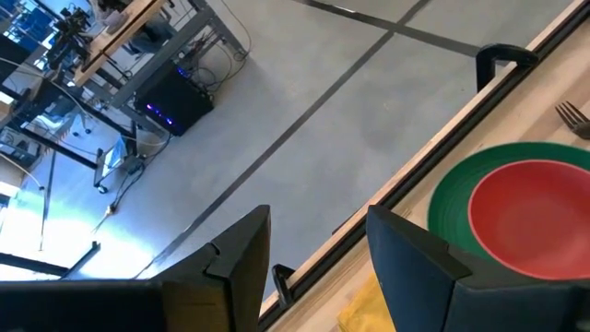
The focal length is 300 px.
The camera is separated from the small round red plastic bowl at pixel x=529, y=202 by 40 centimetres.
In the left-right direction, the small round red plastic bowl at pixel x=529, y=202 is displaced from the claw by 30 centimetres to the right.
